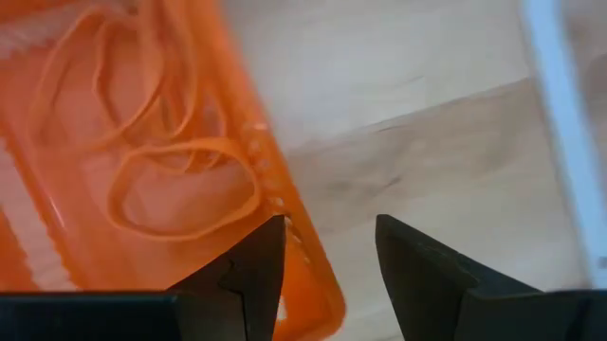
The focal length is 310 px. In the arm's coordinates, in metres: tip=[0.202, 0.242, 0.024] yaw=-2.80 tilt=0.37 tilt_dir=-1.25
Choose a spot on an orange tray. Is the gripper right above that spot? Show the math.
Orange tray: at (295, 236)
Spot straight below the gripper: (326, 215)
Gap right in the image ~ -0.015 m
Gap up in the image ~ -0.009 m
Image right, in the arm's axes = (cos(yaw), sin(yaw)) = (cos(-2.80), sin(-2.80)) = (-0.942, -0.335)
Image up, in the arm's axes = (-sin(yaw), cos(yaw)) = (0.335, -0.942)
Move = gap right * image right + gap up * image up = -0.015 * (-0.942, -0.335) + (-0.009) * (0.335, -0.942) = (0.011, 0.014) m
Goal = tip + move = (0.202, 0.242) + (0.011, 0.014) = (0.213, 0.256) m
Distance to move = sqrt(0.011**2 + 0.014**2) = 0.018 m
Lined up (within 0.02 m)? 0.018 < 0.02, so yes
